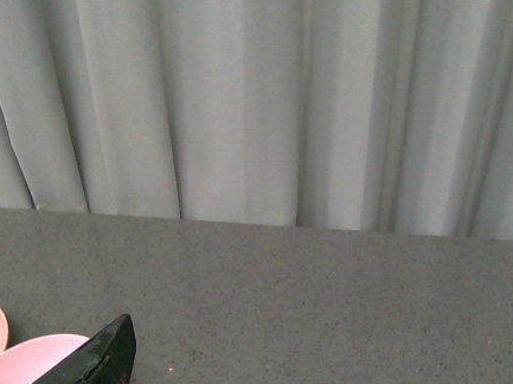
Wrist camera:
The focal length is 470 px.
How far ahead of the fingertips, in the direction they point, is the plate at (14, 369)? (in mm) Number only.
214

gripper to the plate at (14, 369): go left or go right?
left

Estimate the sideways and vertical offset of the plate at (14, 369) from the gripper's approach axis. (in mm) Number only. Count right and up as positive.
(-242, -250)

